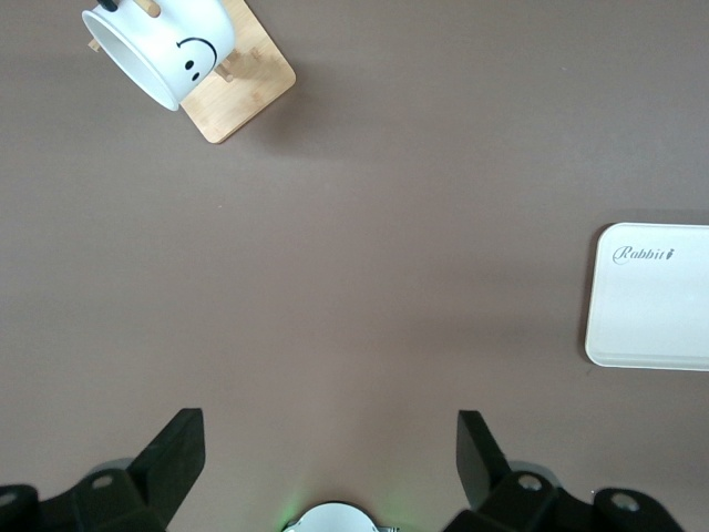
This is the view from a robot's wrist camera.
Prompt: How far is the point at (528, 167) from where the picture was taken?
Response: About 62.4 centimetres.

